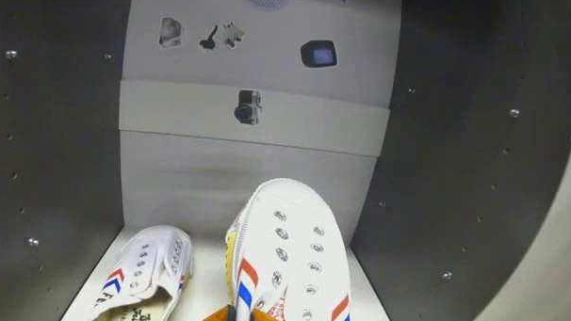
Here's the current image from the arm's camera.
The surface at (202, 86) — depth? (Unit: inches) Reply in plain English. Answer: The surface at (202, 86) lies at roughly 13.4 inches from the camera.
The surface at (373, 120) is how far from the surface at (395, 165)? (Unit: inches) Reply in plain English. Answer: A straight line from the surface at (395, 165) to the surface at (373, 120) would be 2.8 inches long.
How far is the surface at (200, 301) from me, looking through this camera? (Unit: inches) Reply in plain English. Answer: In this image, the depth of the surface at (200, 301) is roughly 10.3 inches.
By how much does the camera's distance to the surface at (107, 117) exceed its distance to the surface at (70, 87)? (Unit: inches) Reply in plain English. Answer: The difference in camera distance, the surface at (107, 117) minus the surface at (70, 87), is 3.6 inches.
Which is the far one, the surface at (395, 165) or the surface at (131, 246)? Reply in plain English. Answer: Looking at the surface at (395, 165) and the surface at (131, 246), the one further back is the surface at (395, 165).
